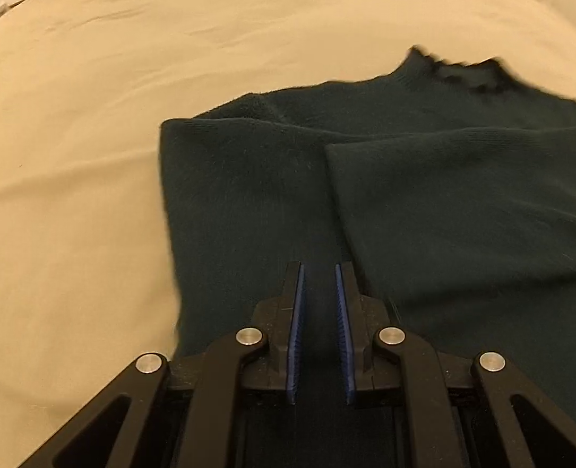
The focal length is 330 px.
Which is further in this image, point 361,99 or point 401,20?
point 401,20

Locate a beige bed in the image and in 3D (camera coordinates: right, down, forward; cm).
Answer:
(63,122), at (-21.6, -9.5, 24.3)

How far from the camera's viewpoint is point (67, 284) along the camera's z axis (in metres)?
0.158

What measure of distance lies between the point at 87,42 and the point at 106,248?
0.375 metres

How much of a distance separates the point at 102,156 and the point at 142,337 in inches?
5.75

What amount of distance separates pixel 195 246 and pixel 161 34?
332 millimetres

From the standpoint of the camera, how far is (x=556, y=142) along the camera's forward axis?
18.8 centimetres

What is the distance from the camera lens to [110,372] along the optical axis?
0.435 ft

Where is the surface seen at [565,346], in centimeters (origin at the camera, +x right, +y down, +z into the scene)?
(14.2, 6.8, 11.9)

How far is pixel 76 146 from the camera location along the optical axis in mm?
223

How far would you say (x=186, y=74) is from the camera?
10.79 inches

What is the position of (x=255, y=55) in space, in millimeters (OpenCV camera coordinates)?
(-35, -174, 289)

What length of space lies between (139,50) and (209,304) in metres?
0.331

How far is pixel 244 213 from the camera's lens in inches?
6.37

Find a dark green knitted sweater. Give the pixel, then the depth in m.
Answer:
[460,185], 0.164 m

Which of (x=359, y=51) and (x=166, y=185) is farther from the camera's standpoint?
(x=359, y=51)

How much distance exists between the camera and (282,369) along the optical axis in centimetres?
7.6

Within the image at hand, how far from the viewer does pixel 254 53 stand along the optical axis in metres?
0.292

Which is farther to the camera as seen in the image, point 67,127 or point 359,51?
point 359,51
